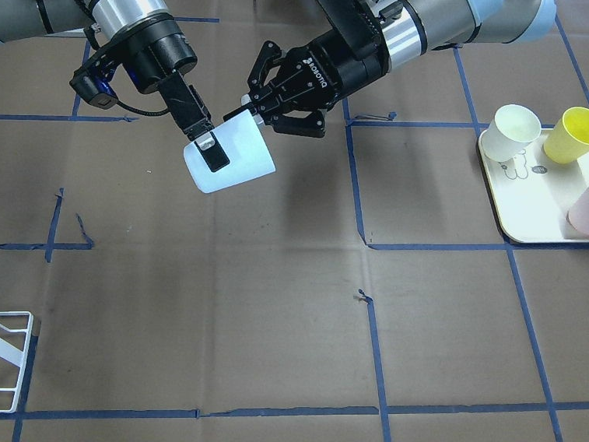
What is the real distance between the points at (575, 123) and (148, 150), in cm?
74.5
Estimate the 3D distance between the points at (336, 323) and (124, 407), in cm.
32.0
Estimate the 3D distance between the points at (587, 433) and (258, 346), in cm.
46.5
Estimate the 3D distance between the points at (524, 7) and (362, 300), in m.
0.46
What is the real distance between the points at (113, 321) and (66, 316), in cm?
7.0
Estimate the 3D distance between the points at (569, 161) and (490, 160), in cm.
13.9
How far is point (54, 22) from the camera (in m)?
0.66
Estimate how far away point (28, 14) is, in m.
0.65
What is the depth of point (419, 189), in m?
0.93
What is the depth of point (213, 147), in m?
0.55
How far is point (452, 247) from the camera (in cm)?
87.1
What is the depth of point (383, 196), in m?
0.91
